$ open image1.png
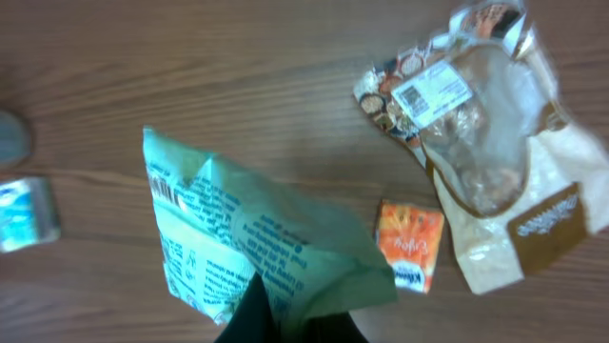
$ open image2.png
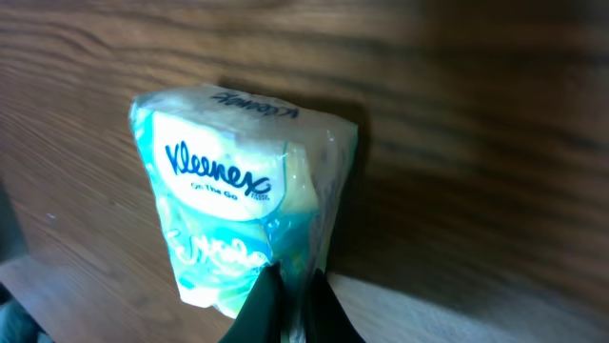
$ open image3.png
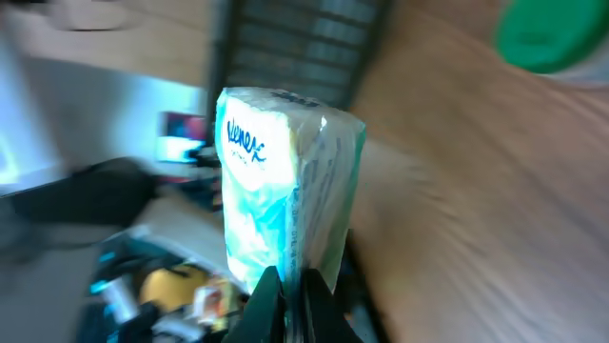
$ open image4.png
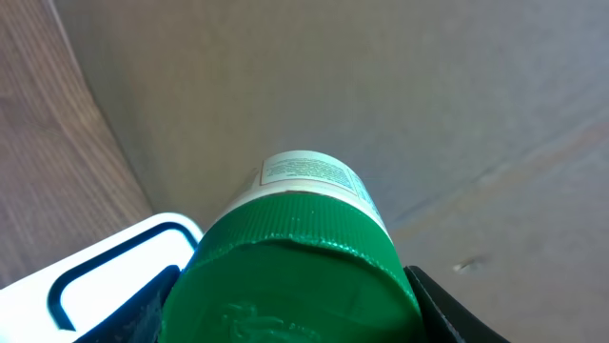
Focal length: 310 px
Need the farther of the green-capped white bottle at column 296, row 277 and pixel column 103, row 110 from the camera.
pixel column 103, row 110

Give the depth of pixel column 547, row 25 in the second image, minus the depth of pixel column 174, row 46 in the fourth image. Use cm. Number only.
-24.1

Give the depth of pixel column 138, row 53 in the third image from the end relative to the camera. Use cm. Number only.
12.4

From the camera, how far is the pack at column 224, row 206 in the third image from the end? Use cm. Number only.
7.5

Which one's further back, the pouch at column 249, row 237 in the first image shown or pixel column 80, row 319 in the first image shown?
pixel column 80, row 319 in the first image shown

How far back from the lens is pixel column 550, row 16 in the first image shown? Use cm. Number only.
26.3

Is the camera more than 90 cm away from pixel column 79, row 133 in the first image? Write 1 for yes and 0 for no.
0

